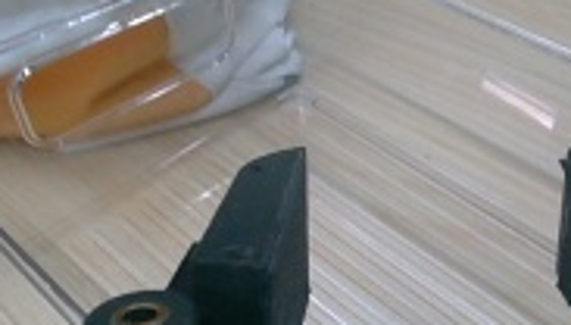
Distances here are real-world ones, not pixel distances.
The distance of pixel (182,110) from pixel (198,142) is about 1.5 cm.
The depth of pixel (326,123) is 30.0 cm.
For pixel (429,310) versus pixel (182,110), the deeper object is pixel (182,110).
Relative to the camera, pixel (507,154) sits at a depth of 28.0 cm.
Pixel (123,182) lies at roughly 27.9 cm from the camera.
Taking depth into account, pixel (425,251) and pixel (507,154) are 6.7 cm apart.
